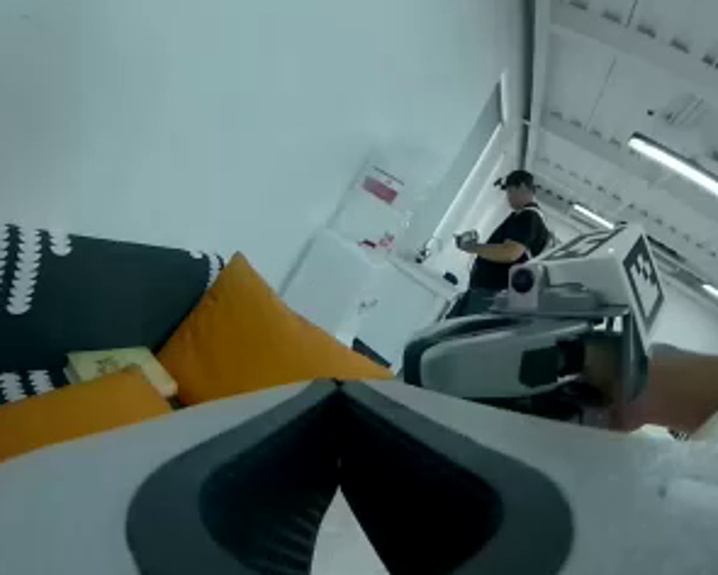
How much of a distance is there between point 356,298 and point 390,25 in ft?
3.390

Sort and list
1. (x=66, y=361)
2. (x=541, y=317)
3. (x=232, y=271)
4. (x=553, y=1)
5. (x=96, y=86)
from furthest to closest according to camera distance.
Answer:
(x=553, y=1), (x=232, y=271), (x=66, y=361), (x=96, y=86), (x=541, y=317)

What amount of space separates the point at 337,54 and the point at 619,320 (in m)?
1.103

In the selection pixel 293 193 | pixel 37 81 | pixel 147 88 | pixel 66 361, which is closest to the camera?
pixel 37 81

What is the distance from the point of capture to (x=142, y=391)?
64.6 cm

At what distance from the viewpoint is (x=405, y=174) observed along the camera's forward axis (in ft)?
4.464

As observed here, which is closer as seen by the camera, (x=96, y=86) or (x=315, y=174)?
(x=96, y=86)

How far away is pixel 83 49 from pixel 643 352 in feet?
2.762

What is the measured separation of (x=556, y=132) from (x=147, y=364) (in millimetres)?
4576

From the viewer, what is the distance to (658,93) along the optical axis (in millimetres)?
2254

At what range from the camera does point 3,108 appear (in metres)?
0.407

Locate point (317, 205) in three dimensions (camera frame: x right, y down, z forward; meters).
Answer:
(-0.161, -0.314, 1.390)

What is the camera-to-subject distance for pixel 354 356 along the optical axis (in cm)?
84.5

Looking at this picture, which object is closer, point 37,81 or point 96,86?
point 37,81

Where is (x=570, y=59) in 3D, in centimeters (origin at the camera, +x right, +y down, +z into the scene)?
(185.6, -184.6, 250.1)

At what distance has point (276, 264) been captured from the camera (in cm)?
138.1

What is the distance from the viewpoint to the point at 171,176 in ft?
2.600

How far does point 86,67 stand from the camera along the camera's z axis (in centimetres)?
48.3

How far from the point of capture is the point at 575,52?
7.785 ft

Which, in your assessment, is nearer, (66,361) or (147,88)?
(147,88)

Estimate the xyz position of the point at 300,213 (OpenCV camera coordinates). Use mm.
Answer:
(-216, -271, 1322)

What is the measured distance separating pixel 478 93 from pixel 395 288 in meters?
1.424

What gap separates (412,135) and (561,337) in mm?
1748
